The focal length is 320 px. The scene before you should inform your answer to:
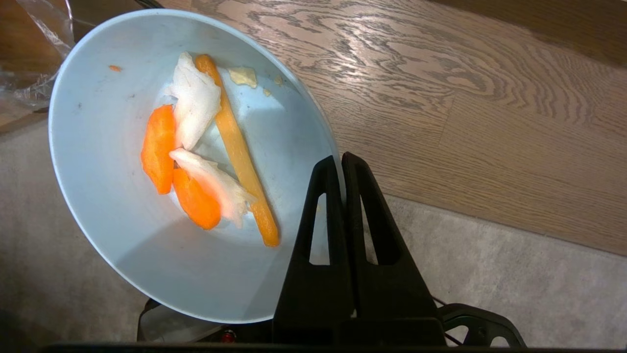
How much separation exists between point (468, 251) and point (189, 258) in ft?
2.66

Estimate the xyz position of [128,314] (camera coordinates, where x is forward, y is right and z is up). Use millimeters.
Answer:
(873, -512, -377)

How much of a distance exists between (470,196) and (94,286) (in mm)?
1009

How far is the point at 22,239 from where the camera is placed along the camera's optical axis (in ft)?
2.73

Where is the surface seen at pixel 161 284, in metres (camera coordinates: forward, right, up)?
(0.140, -0.067, -0.047)

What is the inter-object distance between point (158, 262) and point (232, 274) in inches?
1.35

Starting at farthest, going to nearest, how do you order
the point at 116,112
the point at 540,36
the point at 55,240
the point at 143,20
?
the point at 55,240, the point at 540,36, the point at 116,112, the point at 143,20

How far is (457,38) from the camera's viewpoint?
2.225 ft

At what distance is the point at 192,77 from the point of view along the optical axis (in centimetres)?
13.4

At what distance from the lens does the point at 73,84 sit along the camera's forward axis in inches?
4.64

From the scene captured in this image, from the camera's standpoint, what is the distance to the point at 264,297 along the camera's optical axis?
0.14 meters

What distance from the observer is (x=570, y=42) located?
0.67 meters

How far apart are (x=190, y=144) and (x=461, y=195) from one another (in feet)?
2.46

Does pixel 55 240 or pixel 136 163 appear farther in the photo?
pixel 55 240

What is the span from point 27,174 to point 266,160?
93.9 centimetres

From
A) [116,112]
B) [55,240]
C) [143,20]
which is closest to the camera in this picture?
[143,20]

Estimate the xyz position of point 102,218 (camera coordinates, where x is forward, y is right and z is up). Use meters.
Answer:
(0.139, -0.093, -0.018)

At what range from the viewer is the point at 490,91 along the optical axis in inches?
27.68

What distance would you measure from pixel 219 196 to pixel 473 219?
78.0 centimetres

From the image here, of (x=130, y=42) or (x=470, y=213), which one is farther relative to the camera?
(x=470, y=213)

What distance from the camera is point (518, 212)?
77.5cm

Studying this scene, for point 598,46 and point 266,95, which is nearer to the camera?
point 266,95

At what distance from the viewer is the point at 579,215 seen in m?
0.77
